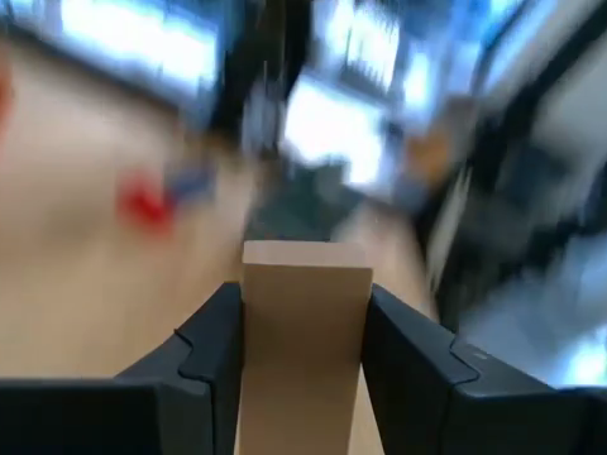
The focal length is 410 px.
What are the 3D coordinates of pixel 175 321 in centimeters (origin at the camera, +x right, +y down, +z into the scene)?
(-11.5, 8.4, 35.5)

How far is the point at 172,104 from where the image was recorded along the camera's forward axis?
1.969 feet

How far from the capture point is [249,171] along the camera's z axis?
22.81 inches

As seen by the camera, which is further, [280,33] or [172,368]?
[280,33]

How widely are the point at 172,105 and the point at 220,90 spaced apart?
0.078 metres

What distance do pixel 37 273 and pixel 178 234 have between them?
0.143 m

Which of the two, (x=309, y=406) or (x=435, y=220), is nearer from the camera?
(x=309, y=406)

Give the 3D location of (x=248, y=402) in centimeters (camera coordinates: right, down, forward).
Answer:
(-1.4, 4.4, 10.1)

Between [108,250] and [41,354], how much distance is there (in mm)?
115

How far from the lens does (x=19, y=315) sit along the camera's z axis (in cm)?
29.2

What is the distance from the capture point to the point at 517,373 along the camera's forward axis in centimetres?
6.5

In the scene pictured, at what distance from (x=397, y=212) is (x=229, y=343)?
662mm

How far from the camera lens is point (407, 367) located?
7.3cm

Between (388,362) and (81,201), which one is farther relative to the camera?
(81,201)

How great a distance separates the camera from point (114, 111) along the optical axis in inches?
20.63

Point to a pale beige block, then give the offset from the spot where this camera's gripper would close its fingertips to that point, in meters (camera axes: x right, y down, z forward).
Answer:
(301, 315), offset (-0.001, 0.000, -0.014)

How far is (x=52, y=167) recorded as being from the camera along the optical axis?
0.407 m

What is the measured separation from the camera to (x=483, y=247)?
2.556 ft
